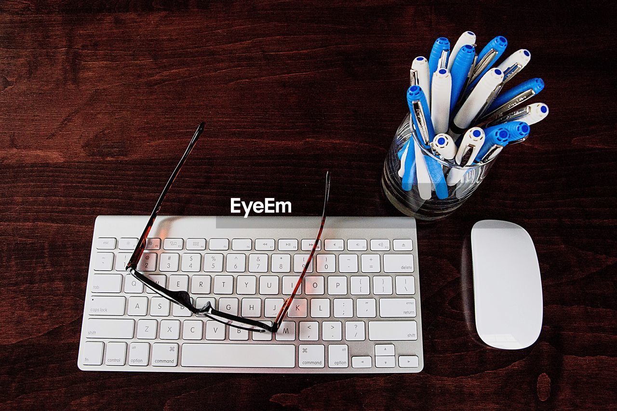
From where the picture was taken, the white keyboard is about 51.2 centimeters away.
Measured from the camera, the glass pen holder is 48.0 centimeters away.
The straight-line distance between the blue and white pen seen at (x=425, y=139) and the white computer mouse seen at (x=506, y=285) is 15.5 centimeters.
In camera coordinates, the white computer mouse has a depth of 50.8 centimeters.
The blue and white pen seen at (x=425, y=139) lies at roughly 44.3 centimeters from the camera.
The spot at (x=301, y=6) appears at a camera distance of 59.1 centimeters.
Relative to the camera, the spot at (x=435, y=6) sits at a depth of 58.6 centimeters.
